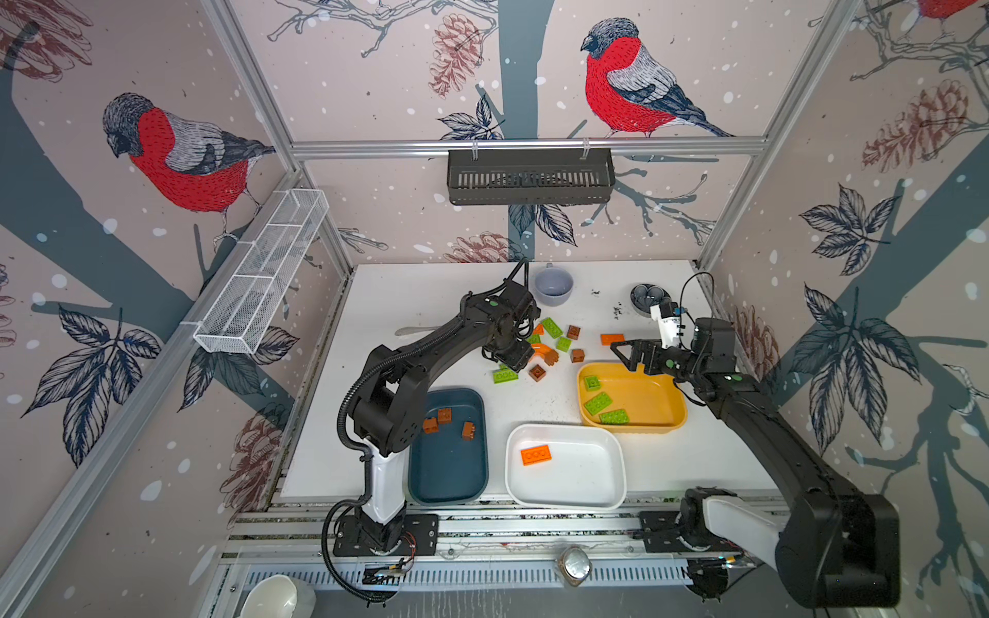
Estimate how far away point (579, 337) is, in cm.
105.1
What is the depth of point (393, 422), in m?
0.501
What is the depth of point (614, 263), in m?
1.273
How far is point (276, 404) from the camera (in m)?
0.916
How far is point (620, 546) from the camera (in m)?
0.735
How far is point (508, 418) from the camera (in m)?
0.903
